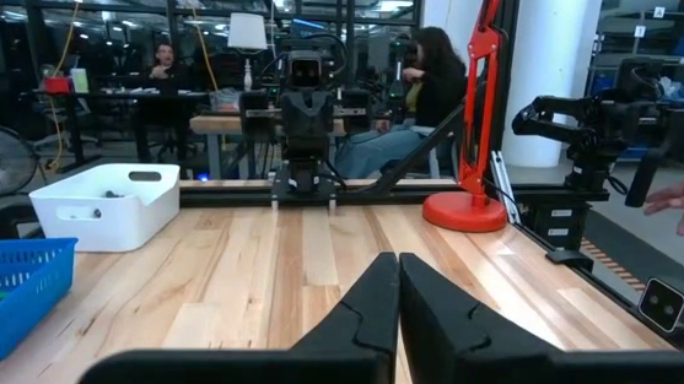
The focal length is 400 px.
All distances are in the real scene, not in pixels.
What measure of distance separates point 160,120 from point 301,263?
13.417 ft

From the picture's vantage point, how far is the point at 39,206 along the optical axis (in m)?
0.537

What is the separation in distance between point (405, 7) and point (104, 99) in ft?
10.612

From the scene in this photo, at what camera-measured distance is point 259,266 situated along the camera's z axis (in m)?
0.528

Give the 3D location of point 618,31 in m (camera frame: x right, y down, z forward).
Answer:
(3.089, -1.799, 4.280)

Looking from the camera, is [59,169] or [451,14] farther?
[451,14]

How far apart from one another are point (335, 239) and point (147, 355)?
1.907 ft

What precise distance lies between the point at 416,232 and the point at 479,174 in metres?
0.152

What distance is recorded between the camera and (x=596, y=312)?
42.7 centimetres

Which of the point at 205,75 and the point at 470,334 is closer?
the point at 470,334

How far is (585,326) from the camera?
40.2cm

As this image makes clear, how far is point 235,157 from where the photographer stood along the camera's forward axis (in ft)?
8.708

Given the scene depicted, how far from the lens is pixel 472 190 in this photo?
684 mm

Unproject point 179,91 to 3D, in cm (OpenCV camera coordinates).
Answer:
(-156.3, -97.4, 394.4)

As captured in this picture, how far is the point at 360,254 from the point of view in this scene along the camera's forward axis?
0.563 m

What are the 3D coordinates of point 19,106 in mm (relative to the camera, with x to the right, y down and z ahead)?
(-3347, -891, 4290)

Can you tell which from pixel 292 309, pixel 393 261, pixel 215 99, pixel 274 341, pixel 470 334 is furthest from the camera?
pixel 215 99

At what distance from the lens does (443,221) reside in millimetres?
663

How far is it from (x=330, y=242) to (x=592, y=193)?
1.935ft

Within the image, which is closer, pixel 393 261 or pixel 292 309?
pixel 393 261

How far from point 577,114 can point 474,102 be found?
0.297 meters

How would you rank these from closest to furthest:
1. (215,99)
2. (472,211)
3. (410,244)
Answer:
(410,244) < (472,211) < (215,99)

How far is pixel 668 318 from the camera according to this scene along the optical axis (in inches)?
14.83
